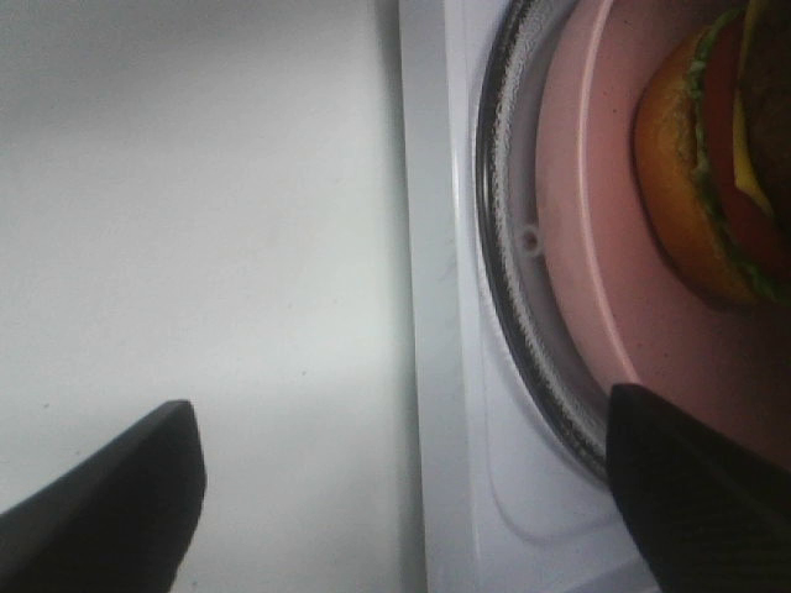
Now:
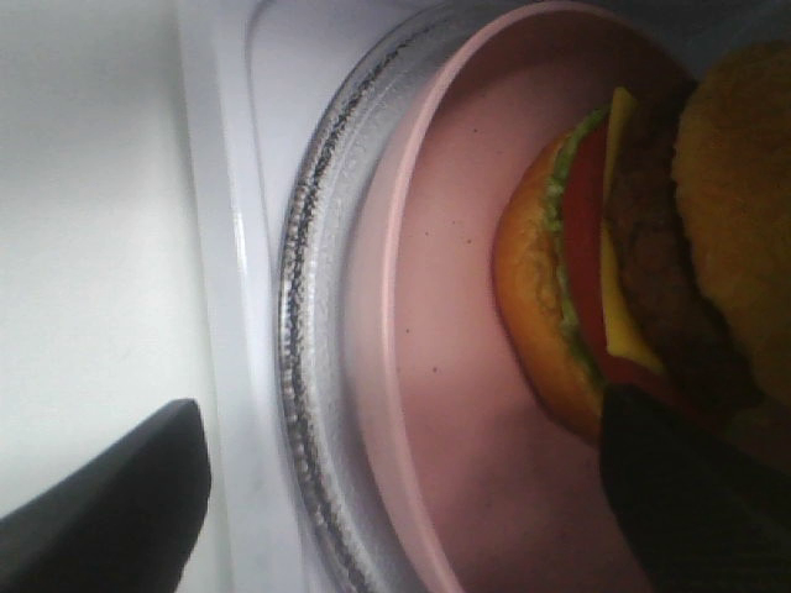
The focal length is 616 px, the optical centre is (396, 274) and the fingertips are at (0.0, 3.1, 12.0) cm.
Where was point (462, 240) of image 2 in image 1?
[610, 109]
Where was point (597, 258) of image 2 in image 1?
[734, 116]
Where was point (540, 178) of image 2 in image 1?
[683, 59]
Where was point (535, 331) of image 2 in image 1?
[670, 178]
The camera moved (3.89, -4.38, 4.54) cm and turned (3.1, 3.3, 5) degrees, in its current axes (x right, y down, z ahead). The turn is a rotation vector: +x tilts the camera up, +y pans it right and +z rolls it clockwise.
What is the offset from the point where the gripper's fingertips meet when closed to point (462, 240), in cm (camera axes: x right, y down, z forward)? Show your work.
Same point in image 1: (610, 109)
Lens distortion: small
Corrected for the turn = (610, 109) rotated by (-3.1, -3.3, -5) degrees = (555, 131)
Shift in y = 131 - 240 = -109 px
Pixels from centre = 131 - 274 = -143 px
Depth = (focal length · move down - pixels from centre · move ahead) / shift = (616 · (-4.38) - (-143) · 4.54) / (-109) = (-2698.08 - (-649.22)) / (-109) = -2048.86 / (-109) = 18.8 cm
Right of the camera = (x - centre x) · depth / focal length = (462 - 396) · 18.8 / 616 = 2.0 cm
Down from the camera = (y - centre y) · depth / focal length = (240 - 274) · 18.8 / 616 = -1.0 cm
Offset = (right, down, depth) - fingertips = (2.0, -1.0, 18.8) - (0.0, 3.1, 12.0) = (2.0, -4.1, 6.8) cm
Would closing now pinch that exact spot? no
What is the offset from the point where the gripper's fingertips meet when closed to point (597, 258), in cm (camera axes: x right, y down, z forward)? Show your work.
Same point in image 1: (734, 116)
Lens distortion: small
Corrected for the turn = (734, 116) rotated by (-3.1, -3.3, -5) degrees = (672, 129)
Shift in y = 129 - 258 = -129 px
Pixels from centre = 129 - 274 = -145 px
Depth = (focal length · move down - pixels from centre · move ahead) / shift = (616 · (-4.38) - (-145) · 4.54) / (-129) = (-2698.08 - (-658.3)) / (-129) = -2039.78 / (-129) = 15.8 cm
Right of the camera = (x - centre x) · depth / focal length = (597 - 396) · 15.8 / 616 = 5.2 cm
Down from the camera = (y - centre y) · depth / focal length = (258 - 274) · 15.8 / 616 = -0.4 cm
Offset = (right, down, depth) - fingertips = (5.2, -0.4, 15.8) - (0.0, 3.1, 12.0) = (5.2, -3.5, 3.8) cm
Would closing now pinch that exact spot? no
